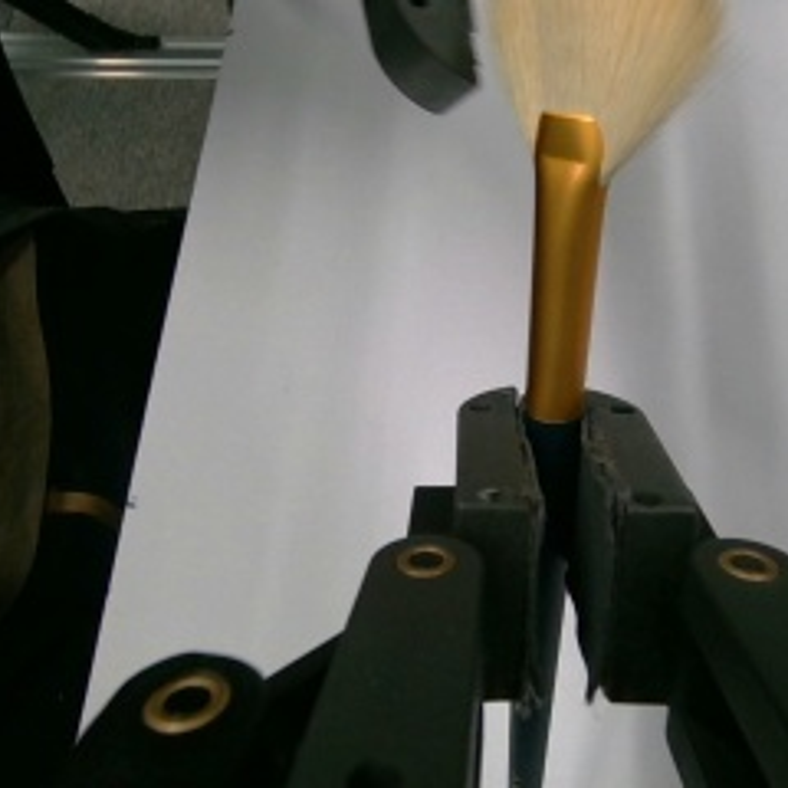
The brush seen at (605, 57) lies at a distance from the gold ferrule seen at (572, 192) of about 1.5 cm.
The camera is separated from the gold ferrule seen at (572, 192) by 8.1 cm.
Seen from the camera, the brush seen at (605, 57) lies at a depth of 7.8 cm.
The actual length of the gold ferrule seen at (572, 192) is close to 3.8 cm.
